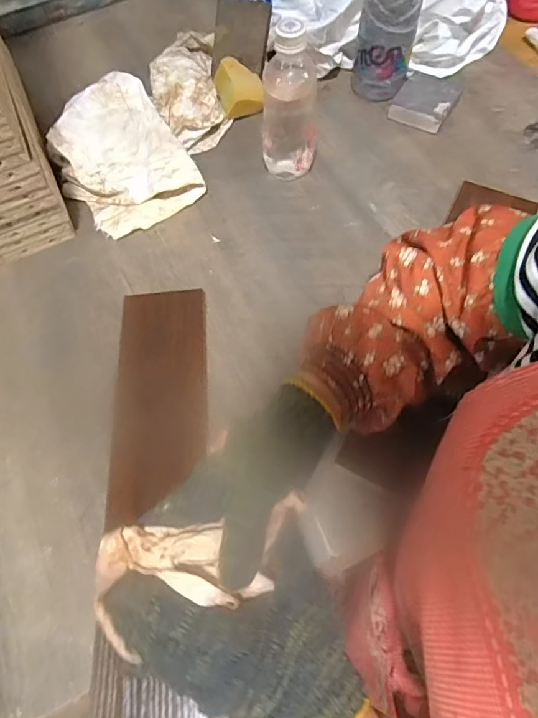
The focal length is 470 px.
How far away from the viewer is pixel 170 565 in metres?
0.295

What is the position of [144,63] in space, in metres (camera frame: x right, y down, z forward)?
(-0.189, -0.450, 0.666)

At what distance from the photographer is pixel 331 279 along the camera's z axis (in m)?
0.500

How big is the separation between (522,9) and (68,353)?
0.816 m

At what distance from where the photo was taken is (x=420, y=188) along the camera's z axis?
55.6cm

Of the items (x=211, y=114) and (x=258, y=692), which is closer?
(x=258, y=692)

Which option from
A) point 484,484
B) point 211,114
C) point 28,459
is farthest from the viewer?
point 211,114

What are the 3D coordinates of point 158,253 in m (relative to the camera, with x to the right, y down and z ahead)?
(-0.125, -0.120, 0.513)

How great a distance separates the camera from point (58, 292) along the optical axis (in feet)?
1.612

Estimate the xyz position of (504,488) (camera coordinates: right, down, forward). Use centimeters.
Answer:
(12.0, 6.5, 25.3)

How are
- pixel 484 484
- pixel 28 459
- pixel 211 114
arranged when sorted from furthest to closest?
1. pixel 211 114
2. pixel 28 459
3. pixel 484 484

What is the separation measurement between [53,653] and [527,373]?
1.275 feet

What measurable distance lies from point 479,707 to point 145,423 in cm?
29.9

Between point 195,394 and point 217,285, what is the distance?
12.6 cm

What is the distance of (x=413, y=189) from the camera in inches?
21.88

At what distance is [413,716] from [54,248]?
21.25 inches

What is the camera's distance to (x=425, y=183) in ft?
1.833

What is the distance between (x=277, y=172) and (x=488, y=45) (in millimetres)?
385

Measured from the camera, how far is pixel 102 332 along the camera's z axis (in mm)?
475

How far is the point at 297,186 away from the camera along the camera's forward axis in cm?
54.7

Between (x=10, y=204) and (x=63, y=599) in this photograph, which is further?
(x=10, y=204)

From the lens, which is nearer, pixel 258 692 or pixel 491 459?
pixel 491 459

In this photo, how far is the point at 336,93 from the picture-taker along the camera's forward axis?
62.7 cm
